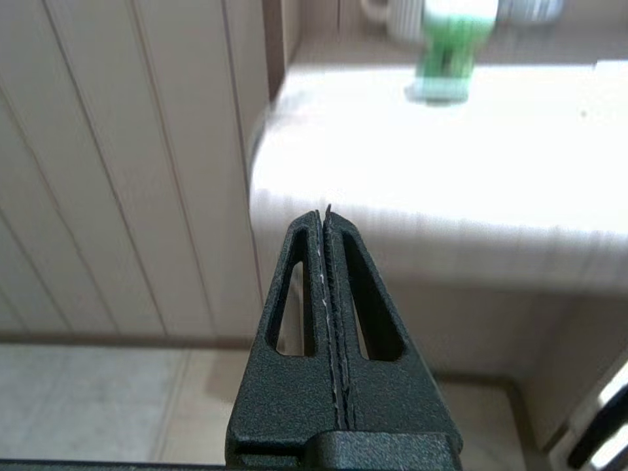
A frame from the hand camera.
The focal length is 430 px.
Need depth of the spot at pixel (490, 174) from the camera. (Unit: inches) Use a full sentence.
The estimated depth of the spot at pixel (490, 174) from the camera is 11.2 in.
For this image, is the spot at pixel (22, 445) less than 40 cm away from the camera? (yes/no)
no
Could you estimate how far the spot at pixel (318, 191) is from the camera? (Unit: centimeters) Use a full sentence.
The distance from the camera to the spot at pixel (318, 191) is 29.1 cm.
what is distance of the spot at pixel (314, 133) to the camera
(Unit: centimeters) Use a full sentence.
The estimated depth of the spot at pixel (314, 133) from the camera is 33.1 cm.
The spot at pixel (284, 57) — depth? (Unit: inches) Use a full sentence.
Along the camera's viewing axis, the spot at pixel (284, 57) is 16.7 in out.
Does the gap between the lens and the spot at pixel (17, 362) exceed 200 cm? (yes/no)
no
